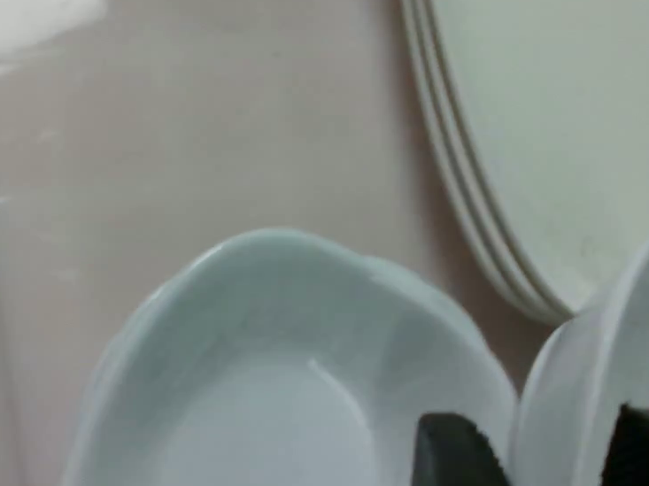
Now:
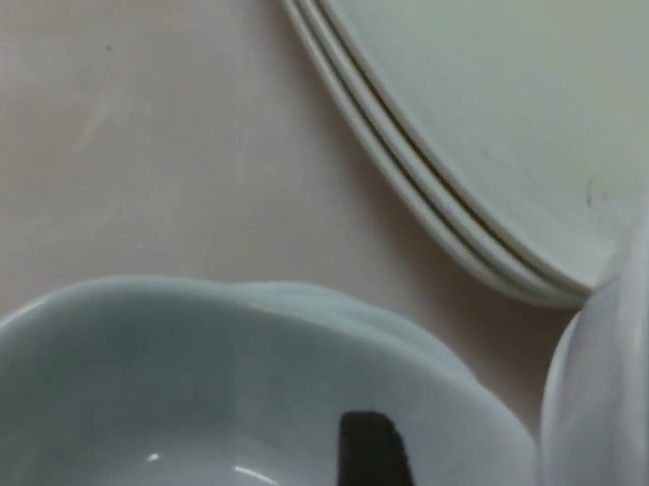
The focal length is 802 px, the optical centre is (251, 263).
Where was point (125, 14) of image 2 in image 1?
[286, 31]
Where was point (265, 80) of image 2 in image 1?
[375, 105]
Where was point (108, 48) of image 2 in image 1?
[270, 54]
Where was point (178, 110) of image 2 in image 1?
[310, 112]
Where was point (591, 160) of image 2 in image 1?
[592, 223]
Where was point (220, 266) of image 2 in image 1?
[317, 234]
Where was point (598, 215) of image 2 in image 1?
[589, 263]
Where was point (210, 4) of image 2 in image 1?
[348, 38]
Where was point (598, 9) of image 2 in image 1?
[623, 113]
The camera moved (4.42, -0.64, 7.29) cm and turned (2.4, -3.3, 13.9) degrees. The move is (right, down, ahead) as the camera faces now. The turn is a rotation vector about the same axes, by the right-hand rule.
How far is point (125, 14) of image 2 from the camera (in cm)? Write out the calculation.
Match in image 1: (286, 31)
Lens distortion: small
With the camera's turn undone = (286, 31) rotated by (-2.4, 3.3, -13.9) degrees = (279, 59)
Shift in x = 279 − 125 = 154 px
Pixels from centre = 279 − 251 = 28 px
Depth = (focal length × move right − pixels from centre × move ahead) ÷ shift = (802 × 4.42 − 28 × 7.29) ÷ 154 = (3544.84 − 204.12) ÷ 154 = 3340.72 ÷ 154 = 21.7 cm
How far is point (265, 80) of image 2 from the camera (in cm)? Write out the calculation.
Match in image 1: (375, 105)
Lens distortion: small
With the camera's turn undone = (375, 105) rotated by (-2.4, 3.3, -13.9) degrees = (383, 107)
Shift in x = 383 − 265 = 118 px
Pixels from centre = 383 − 251 = 132 px
Depth = (focal length × move right − pixels from centre × move ahead) ÷ shift = (802 × 4.42 − 132 × 7.29) ÷ 118 = (3544.84 − 962.28) ÷ 118 = 2582.56 ÷ 118 = 21.9 cm
